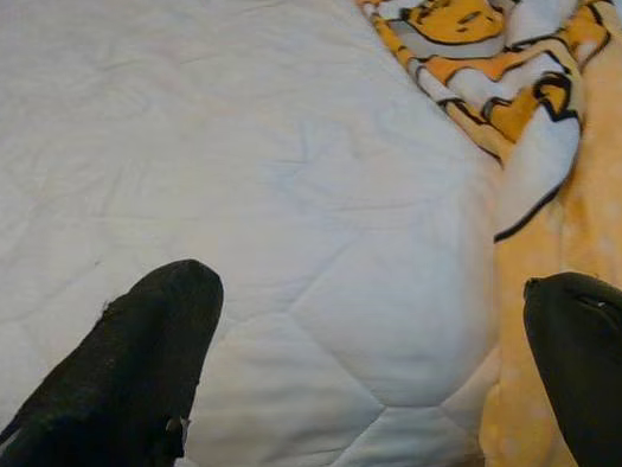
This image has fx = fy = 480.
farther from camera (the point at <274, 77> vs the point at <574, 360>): The point at <274, 77>
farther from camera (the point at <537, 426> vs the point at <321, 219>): The point at <321, 219>
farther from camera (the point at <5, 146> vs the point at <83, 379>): The point at <5, 146>
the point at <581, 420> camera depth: 7.5cm
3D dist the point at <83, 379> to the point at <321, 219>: 31.1cm
